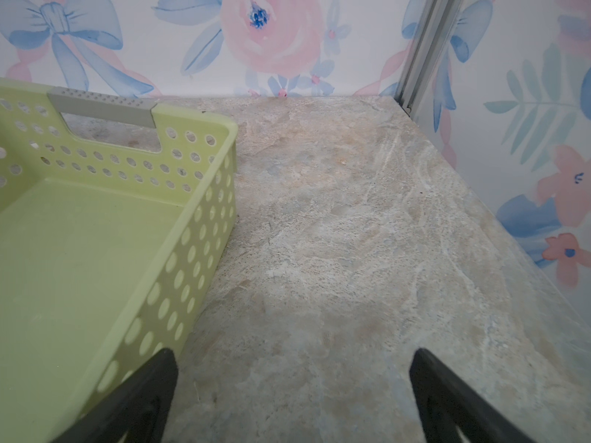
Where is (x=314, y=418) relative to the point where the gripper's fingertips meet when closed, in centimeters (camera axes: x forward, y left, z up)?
(4.6, -1.0, -5.4)

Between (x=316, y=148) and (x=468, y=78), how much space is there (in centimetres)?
21.9

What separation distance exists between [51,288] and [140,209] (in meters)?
0.081

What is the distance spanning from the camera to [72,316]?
0.549ft

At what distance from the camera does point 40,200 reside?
22.4 centimetres

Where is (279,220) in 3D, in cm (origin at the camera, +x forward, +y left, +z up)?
(23.0, 1.5, 0.1)

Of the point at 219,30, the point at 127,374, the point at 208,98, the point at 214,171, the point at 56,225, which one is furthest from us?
the point at 208,98

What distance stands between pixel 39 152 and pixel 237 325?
0.720ft

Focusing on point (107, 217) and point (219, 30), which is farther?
point (219, 30)

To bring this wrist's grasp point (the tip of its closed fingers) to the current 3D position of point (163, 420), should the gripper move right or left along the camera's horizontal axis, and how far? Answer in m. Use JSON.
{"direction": "left", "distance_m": 0.046}

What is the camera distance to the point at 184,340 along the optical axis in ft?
0.495

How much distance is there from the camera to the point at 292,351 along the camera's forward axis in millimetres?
162

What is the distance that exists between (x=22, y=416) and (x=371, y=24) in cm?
51.2

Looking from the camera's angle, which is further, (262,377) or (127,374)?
(262,377)

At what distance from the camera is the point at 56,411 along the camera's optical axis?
0.448 feet

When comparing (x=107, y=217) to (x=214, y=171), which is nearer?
(x=214, y=171)

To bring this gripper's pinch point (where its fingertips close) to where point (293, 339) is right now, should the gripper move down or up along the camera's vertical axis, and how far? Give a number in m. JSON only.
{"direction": "down", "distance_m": 0.023}

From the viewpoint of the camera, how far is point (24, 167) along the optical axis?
22.0 cm

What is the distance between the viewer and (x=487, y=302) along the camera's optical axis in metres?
0.201

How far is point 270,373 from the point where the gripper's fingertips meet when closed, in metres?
0.070

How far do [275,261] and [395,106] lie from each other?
0.351m

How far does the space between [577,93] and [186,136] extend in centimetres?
33.3

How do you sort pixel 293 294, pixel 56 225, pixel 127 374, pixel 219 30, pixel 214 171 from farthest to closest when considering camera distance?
pixel 219 30 > pixel 56 225 > pixel 293 294 > pixel 214 171 > pixel 127 374

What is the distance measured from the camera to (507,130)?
10.96 inches

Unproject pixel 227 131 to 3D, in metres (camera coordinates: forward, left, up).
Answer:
(0.176, 0.048, 0.059)

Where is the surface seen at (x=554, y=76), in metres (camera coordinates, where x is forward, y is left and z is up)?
(0.234, -0.244, 0.127)

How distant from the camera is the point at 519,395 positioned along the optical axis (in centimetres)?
16.1
